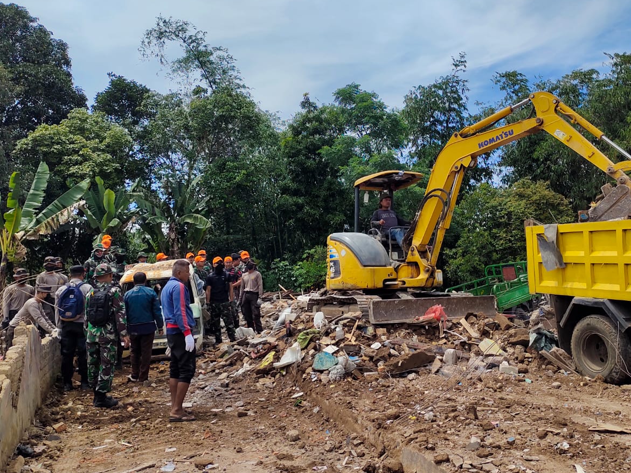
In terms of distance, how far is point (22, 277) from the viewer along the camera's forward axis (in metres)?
9.33

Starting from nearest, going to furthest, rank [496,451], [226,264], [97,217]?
[496,451] → [226,264] → [97,217]

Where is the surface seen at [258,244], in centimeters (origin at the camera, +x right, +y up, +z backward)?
(-238, -32, -2572)

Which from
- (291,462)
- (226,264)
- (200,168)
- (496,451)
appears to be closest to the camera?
(496,451)

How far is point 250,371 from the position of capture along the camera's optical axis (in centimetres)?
981

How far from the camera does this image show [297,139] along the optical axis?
931 inches

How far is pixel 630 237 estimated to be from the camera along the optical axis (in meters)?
6.62

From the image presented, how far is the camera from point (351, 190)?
927 inches

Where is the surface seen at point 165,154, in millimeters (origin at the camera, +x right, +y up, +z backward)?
(-6184, 3426, -25165)

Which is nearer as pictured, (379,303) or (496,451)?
(496,451)

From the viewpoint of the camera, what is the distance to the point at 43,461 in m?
5.99

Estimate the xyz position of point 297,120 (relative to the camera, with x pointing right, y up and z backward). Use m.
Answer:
(-0.73, 4.66, -24.00)

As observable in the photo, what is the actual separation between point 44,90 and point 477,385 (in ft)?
95.2

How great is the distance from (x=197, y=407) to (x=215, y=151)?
57.7 feet

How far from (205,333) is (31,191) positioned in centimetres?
616

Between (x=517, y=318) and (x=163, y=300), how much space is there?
746 cm

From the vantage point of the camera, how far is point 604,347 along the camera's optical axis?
7.39 m

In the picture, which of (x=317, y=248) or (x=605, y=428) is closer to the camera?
(x=605, y=428)

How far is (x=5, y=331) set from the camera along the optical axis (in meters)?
8.26

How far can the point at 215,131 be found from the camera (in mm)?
23810

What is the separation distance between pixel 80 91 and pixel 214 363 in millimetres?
25482

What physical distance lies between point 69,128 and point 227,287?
46.9 feet

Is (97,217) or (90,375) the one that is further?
(97,217)
